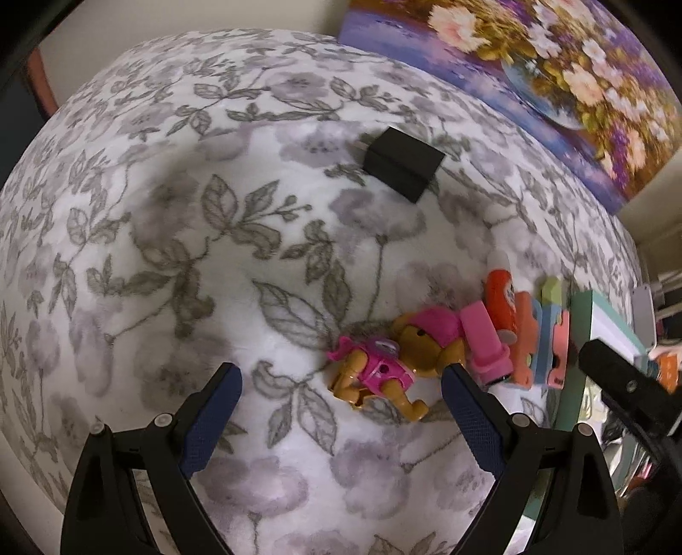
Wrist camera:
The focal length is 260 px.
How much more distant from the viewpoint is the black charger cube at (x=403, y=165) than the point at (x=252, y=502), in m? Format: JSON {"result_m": 0.046}
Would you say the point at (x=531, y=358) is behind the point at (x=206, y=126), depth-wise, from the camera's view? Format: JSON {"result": false}
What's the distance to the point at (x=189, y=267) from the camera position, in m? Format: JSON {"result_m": 0.145}
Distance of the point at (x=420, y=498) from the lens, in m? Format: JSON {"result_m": 0.131}
